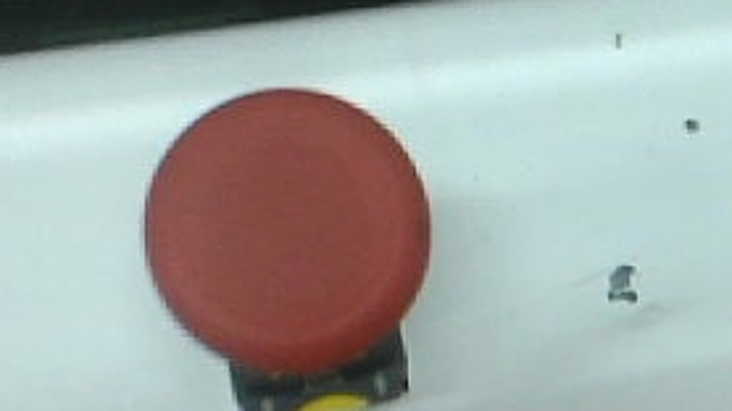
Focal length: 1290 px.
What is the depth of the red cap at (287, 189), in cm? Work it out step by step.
Real span ≈ 4.0 cm
Endpoints: (287, 90), (287, 372)
Span in the image = 372 - 90 = 282 px
Depth = focal length * real span / span in the image = 1290 * 4.0 / 282 = 18.3 cm
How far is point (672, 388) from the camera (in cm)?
25.0
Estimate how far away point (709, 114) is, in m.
0.265
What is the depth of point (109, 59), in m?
0.258
